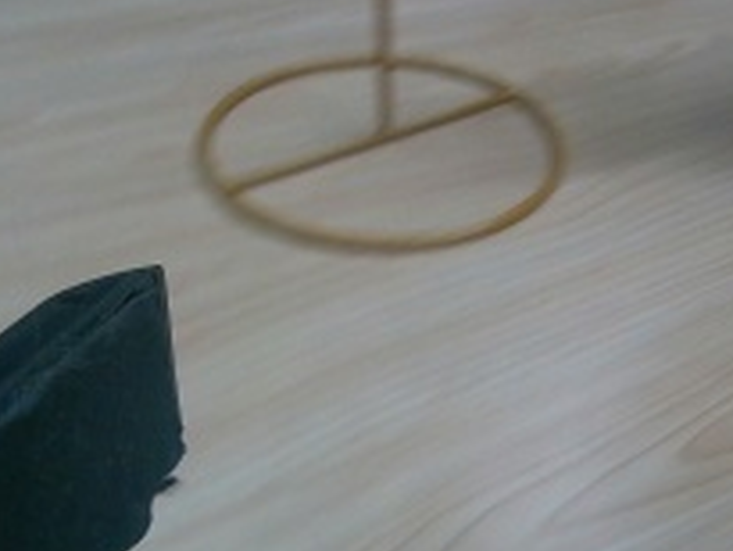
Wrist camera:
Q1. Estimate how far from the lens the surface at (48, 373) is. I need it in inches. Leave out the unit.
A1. 2.8

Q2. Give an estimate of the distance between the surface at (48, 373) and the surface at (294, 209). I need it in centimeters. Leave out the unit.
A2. 23.8

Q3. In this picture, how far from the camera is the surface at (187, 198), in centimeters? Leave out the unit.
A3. 31.4

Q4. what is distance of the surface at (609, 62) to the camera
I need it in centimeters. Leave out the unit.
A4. 41.6

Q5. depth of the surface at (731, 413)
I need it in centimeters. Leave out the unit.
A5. 22.4

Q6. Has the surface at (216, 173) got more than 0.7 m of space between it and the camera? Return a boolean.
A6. false

